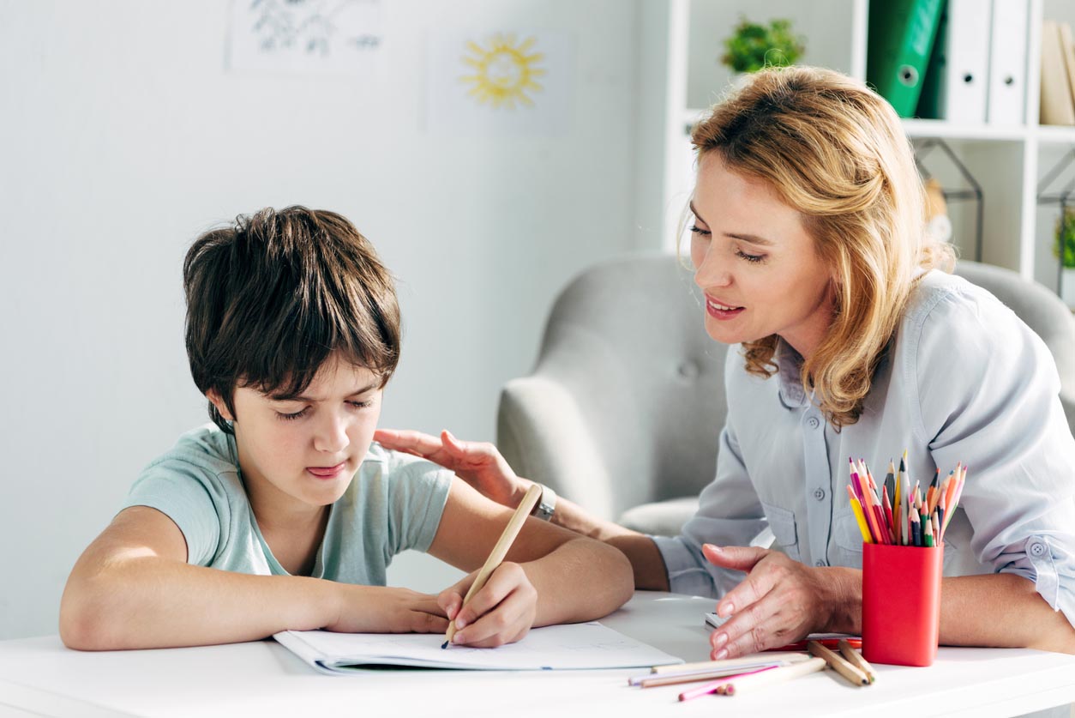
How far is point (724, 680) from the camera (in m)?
1.762
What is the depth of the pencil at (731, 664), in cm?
183.0
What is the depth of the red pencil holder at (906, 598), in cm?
185.2
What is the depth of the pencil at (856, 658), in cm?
183.7
